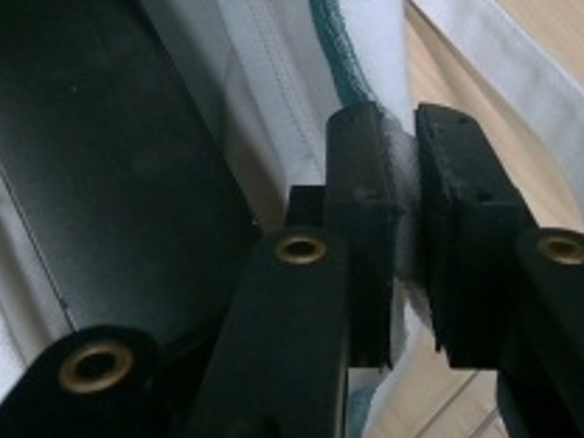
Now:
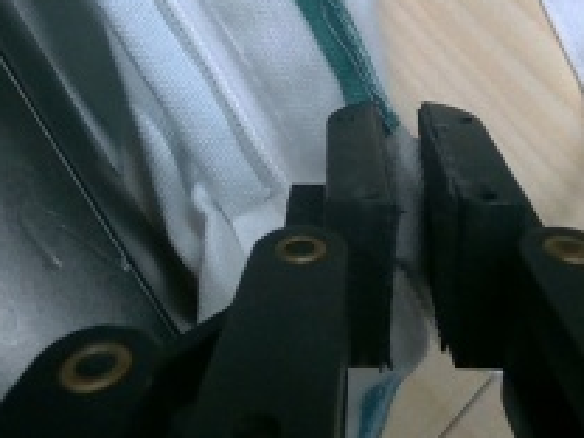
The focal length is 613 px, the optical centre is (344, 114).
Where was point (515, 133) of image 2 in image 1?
hidden
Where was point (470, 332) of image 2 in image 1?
on the gripper
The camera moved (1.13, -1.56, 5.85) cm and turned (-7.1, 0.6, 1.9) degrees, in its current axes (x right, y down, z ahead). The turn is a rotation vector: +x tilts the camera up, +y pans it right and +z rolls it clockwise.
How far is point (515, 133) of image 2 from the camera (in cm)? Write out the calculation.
In image 1: hidden, so can't triangulate
Estimated depth ≈ 18.6 cm
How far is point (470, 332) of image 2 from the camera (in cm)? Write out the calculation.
In image 1: it moves with the camera, so can't triangulate
Estimated depth ≈ 7.8 cm
